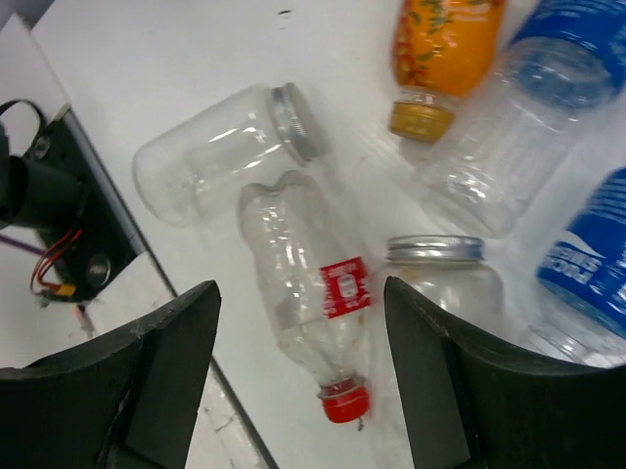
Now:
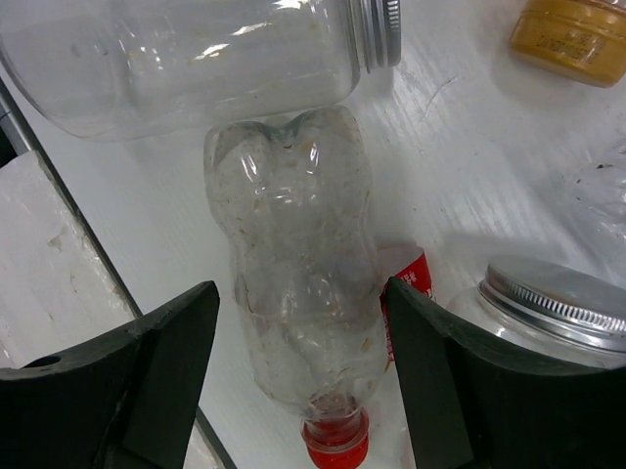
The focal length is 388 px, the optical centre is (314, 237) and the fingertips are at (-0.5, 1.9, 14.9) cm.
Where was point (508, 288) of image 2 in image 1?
[406, 247]
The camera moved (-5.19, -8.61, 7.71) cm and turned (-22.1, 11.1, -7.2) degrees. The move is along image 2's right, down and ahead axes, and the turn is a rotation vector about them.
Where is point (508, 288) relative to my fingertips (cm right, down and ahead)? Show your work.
Same point in image 1: (406, 247)
Lens distortion: small
With the camera's turn undone = (406, 247) rotated by (22.1, -11.1, 7.2) degrees = (339, 100)
Disparity in y = 100 - 288 = -188 px
Pixels from centre = 100 - 237 = -137 px
Depth = (focal length · move down - pixels from centre · move ahead) / disparity = (388 · (-8.61) - (-137) · 7.71) / (-188) = (-3340.68 - (-1056.27)) / (-188) = -2284.41 / (-188) = 12.2 cm
Right of the camera = (x - centre x) · depth / focal length = (508 - 314) · 12.2 / 388 = 6.1 cm
Down from the camera = (y - centre y) · depth / focal length = (288 - 237) · 12.2 / 388 = 1.6 cm
Offset = (right, down, depth) - fingertips = (6.1, 1.6, 12.2) - (-0.5, 1.9, 14.9) = (6.6, -0.3, -2.7) cm
Between the fingers? no
